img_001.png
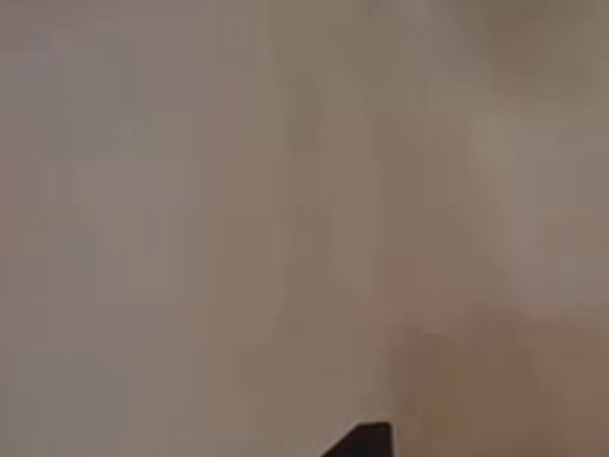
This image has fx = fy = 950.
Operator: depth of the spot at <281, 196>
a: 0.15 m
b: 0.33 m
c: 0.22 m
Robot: a
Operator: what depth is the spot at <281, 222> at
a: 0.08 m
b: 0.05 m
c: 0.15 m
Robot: c
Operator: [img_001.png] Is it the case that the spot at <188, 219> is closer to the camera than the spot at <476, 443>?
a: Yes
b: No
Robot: b
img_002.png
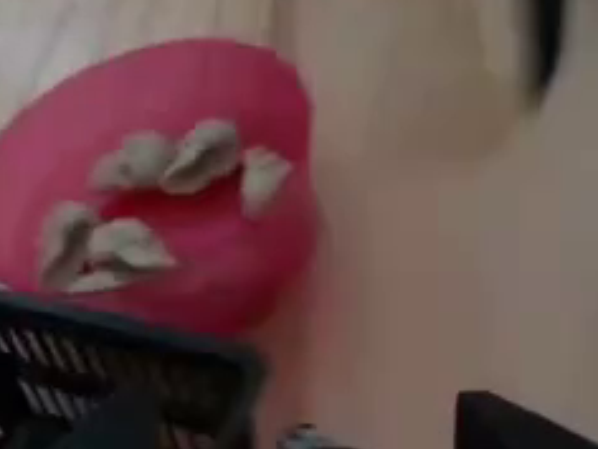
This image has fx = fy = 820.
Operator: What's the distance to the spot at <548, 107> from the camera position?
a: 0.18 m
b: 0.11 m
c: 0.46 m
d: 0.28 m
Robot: d
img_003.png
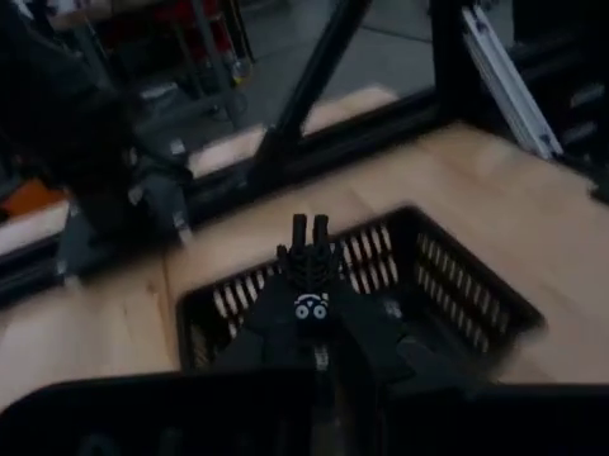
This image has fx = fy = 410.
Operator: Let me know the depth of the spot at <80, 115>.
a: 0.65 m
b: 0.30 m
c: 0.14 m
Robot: b
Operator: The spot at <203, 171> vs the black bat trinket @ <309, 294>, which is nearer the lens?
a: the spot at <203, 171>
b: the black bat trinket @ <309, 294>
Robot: b
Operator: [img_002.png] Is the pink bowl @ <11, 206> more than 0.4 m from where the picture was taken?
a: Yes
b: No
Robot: b
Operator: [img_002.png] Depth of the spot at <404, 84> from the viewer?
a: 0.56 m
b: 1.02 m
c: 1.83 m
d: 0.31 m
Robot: d
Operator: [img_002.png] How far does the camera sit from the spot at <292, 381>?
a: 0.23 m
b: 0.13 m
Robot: a
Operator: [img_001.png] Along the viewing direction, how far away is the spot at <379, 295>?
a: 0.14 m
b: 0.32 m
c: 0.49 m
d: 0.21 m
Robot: a
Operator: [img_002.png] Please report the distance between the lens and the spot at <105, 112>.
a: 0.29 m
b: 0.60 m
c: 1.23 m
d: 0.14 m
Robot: a
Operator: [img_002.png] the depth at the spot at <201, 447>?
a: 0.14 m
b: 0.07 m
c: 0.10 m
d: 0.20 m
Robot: d
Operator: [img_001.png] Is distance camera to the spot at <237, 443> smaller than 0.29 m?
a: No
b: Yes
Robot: b
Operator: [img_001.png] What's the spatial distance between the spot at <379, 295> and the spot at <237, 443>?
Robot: 0.03 m
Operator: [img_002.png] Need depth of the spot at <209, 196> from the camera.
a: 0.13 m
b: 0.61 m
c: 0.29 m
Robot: c
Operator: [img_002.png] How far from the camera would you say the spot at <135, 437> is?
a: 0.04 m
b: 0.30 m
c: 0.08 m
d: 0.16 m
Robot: c
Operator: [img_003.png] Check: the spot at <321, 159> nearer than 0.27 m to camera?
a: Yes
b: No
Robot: b
